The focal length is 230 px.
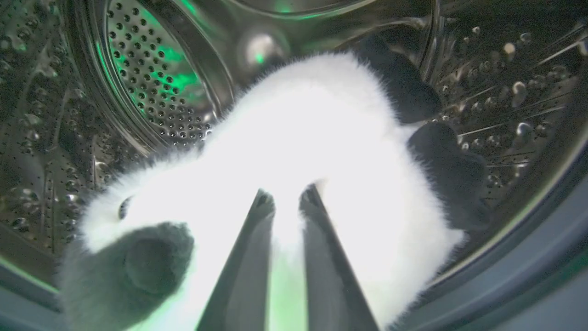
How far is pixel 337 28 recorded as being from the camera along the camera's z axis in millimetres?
330

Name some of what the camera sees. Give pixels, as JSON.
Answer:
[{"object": "plush toy", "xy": [322, 129]}]

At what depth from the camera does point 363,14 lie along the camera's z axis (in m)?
0.322
